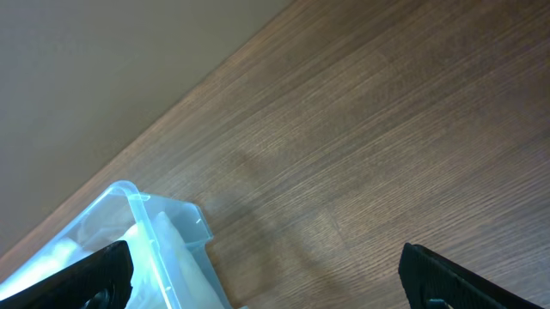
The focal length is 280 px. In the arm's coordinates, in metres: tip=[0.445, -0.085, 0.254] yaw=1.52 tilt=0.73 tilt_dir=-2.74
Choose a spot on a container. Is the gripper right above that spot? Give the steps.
Container: pixel (163, 290)
Where the gripper would land: (354, 226)
Gap right in the image ≈ -0.164 m
Gap up in the image ≈ -0.058 m
Image right, in the arm's axes = (cos(yaw), sin(yaw)) = (cos(1.52), sin(1.52)) = (0.051, 0.999)
Image up, in the arm's axes = (-sin(yaw), cos(yaw)) = (-0.999, 0.051)
Move = gap right · image right + gap up · image up = -0.164 · (0.051, 0.999) + (-0.058) · (-0.999, 0.051) = (0.050, -0.167) m
Target = tip + move = (0.445, -0.085) + (0.050, -0.167) = (0.495, -0.252) m
Length of the move = √(0.050² + (-0.167)²) = 0.174 m
Lined up (within 0.02 m)? 0.174 ≥ 0.02, so no
